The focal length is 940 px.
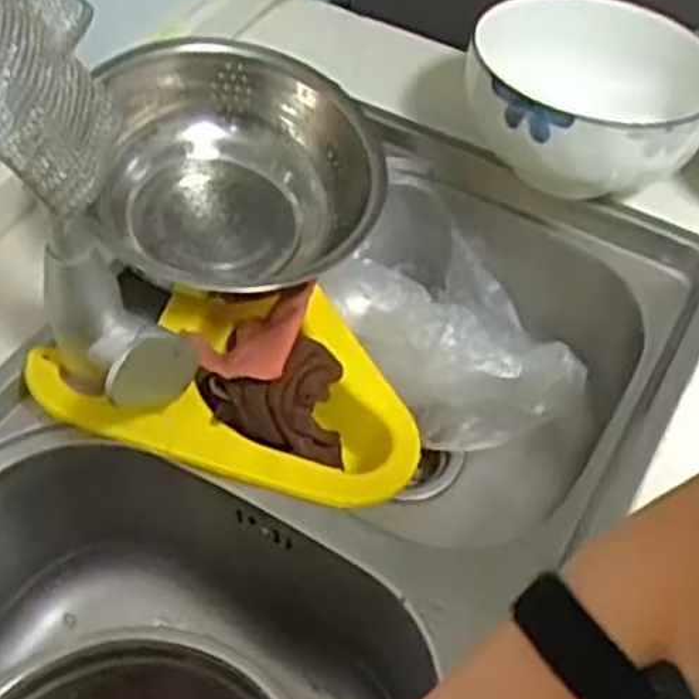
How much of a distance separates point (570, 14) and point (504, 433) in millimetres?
327

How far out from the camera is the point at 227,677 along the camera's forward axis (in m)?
0.632

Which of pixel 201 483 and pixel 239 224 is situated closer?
pixel 201 483

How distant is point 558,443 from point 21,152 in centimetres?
60.0

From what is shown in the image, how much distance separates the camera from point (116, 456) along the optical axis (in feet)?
1.991

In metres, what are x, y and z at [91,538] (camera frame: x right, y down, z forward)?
(-0.181, 0.133, 0.658)

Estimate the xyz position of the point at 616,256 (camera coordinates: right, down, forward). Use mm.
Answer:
(208, -72, 734)

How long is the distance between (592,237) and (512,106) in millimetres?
141

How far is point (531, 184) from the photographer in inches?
28.63

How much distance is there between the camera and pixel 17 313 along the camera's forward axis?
673mm

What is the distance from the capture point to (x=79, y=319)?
22.42 inches

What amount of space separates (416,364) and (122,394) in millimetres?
212

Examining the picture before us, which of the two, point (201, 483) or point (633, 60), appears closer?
point (201, 483)

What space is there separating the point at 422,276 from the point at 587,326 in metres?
0.145

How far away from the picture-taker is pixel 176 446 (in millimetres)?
599

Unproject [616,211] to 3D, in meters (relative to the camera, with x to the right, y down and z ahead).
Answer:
(0.205, -0.106, 0.723)

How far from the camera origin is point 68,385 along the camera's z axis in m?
0.604

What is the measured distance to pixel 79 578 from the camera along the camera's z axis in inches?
26.89

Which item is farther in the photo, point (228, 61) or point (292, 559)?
point (228, 61)

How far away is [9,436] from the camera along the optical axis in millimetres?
603

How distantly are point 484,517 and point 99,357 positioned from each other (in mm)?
409
